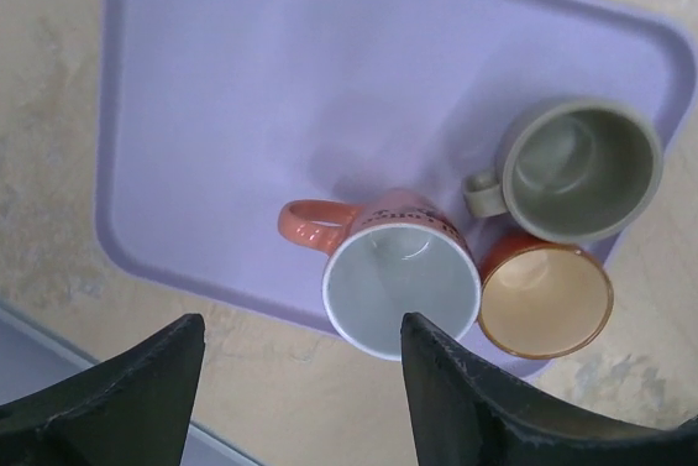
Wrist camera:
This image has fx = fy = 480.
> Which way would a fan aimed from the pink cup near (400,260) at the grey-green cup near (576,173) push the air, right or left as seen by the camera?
right
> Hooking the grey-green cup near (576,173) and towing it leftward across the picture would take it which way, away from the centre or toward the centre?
toward the centre
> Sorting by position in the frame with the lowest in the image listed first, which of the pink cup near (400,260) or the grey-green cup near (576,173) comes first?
the pink cup
